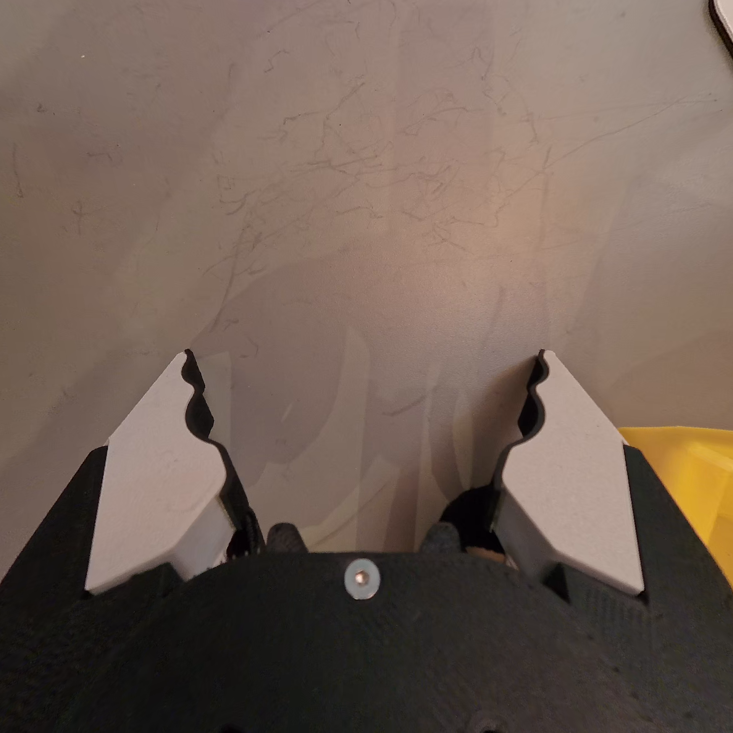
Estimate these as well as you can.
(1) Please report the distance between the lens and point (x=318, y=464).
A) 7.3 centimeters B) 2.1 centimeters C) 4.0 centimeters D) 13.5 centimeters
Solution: D
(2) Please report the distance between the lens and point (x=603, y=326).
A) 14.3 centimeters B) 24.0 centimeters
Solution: A
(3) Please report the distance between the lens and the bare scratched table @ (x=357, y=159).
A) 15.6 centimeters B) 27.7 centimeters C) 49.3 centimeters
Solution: A
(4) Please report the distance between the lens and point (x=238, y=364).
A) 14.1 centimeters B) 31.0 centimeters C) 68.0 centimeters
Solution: A
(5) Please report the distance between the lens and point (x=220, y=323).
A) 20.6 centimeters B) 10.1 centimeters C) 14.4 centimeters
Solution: C
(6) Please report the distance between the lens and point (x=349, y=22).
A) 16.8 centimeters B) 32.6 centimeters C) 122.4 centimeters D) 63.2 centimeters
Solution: A
